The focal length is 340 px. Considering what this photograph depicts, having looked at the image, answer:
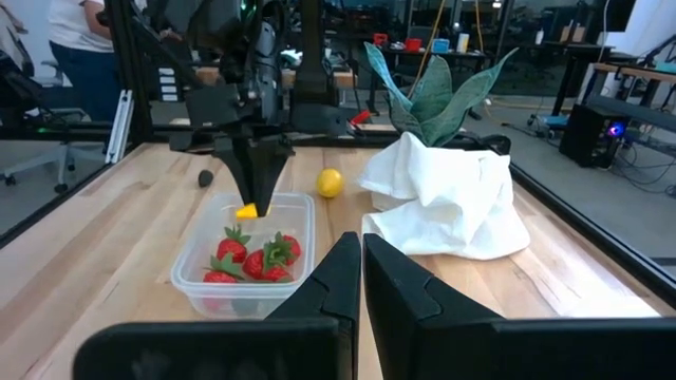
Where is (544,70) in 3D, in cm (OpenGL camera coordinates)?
(272.8, 156.3, -448.5)

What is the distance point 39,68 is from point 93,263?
3.059m

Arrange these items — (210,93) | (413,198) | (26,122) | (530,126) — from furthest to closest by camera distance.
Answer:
(530,126) → (26,122) → (413,198) → (210,93)

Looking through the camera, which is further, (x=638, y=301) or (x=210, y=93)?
(x=638, y=301)

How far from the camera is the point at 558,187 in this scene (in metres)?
2.548

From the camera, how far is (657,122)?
2681 millimetres

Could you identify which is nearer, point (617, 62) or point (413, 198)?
point (413, 198)

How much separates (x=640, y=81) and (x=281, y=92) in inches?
163.08

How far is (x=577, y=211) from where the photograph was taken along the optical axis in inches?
19.21

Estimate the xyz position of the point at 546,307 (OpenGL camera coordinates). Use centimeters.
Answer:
(21.0, -11.8, -34.1)

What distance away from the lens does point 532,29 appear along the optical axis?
4065 mm

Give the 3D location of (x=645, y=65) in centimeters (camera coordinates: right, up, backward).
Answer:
(272.8, 108.7, -301.2)

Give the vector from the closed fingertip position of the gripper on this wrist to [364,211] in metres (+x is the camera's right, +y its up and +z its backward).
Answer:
(0.030, -0.013, -0.383)

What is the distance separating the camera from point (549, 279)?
37.9 centimetres

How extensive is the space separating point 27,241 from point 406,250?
435 millimetres

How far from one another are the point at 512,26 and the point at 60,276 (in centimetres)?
495.1

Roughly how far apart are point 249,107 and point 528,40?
4.863 meters

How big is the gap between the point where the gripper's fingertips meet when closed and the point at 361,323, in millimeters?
231

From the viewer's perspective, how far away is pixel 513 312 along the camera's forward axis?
334 mm

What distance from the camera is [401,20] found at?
4.216 meters

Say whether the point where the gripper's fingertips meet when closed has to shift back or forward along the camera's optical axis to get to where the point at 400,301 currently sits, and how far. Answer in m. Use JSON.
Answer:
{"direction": "back", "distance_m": 0.039}

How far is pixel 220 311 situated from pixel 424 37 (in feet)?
15.140

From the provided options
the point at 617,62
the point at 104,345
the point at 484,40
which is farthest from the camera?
the point at 484,40

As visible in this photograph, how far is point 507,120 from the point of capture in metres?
4.083

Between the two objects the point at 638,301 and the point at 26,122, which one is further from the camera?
the point at 26,122

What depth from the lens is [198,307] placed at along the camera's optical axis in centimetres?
30.3

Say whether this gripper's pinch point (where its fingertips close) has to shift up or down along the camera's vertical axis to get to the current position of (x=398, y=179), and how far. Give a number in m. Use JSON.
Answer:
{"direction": "up", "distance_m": 0.030}
